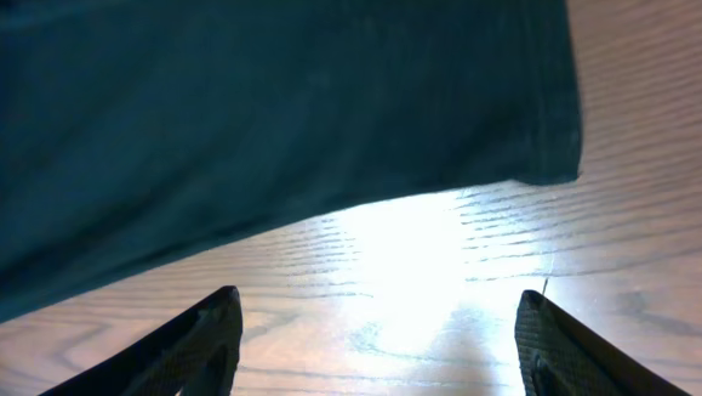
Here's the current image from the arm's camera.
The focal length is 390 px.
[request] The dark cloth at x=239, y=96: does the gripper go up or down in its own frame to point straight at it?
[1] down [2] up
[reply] [2]
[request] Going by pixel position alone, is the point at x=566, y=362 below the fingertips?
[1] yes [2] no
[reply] [1]
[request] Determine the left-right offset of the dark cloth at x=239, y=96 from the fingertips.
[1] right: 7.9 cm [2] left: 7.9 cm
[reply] [2]
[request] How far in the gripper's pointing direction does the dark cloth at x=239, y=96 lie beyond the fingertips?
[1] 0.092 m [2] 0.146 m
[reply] [2]
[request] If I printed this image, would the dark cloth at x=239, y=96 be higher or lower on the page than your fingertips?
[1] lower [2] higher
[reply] [2]
